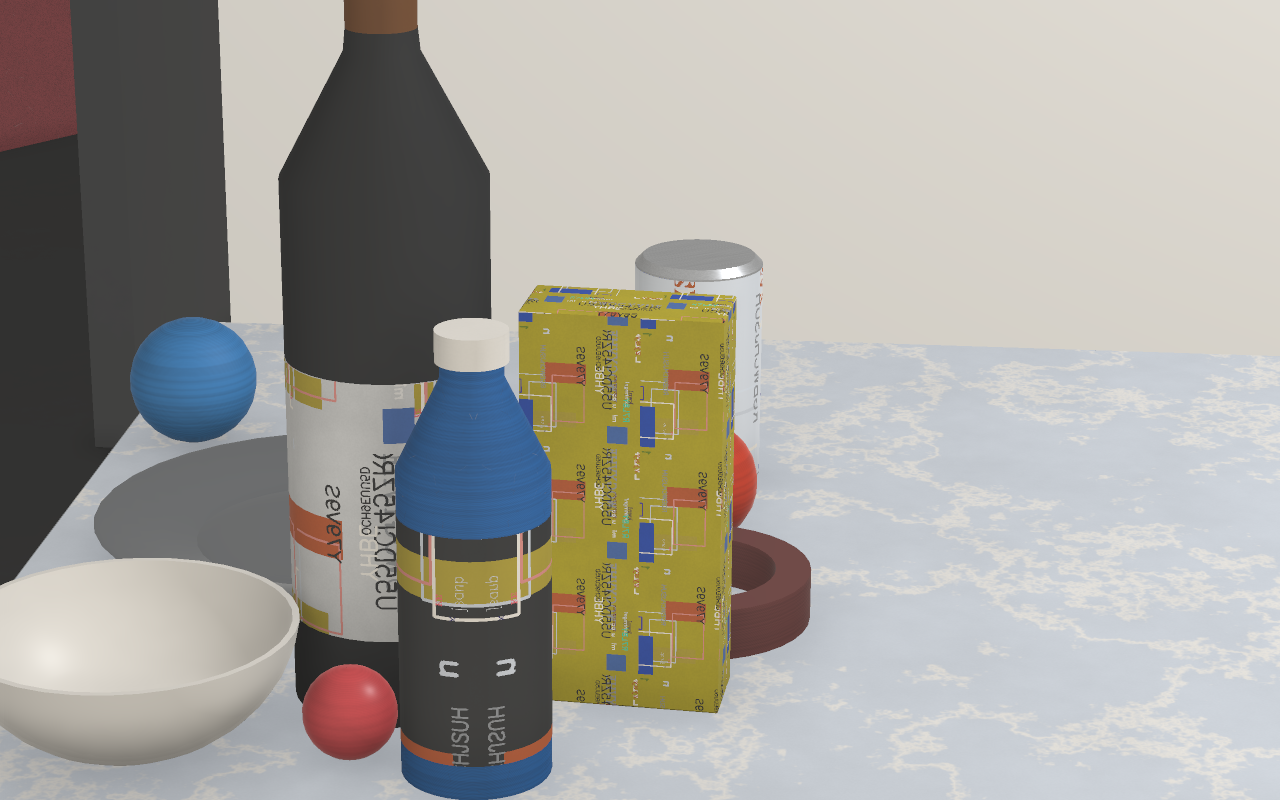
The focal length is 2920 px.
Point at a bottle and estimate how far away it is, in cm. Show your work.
Pixel: (474, 579)
Edges: (397, 560), (551, 557)
Span in pixels = √((551 - 397)² + (560 - 557)²) = 154 px
Real span ≈ 6.2 cm
Depth = focal length · real span / span in pixels = 2920 · 6.2 / 154 = 117.6 cm
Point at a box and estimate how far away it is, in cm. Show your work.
Pixel: (636, 489)
Edges: (620, 705), (628, 290)
Span in pixels = √((628 - 620)² + (705 - 290)²) = 415 px
Real span ≈ 18.3 cm
Depth = focal length · real span / span in pixels = 2920 · 18.3 / 415 = 128.8 cm
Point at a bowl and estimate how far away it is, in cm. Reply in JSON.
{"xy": [137, 650], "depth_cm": 128.9}
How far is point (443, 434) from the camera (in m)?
1.149
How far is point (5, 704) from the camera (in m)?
1.176
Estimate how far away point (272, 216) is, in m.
1.889
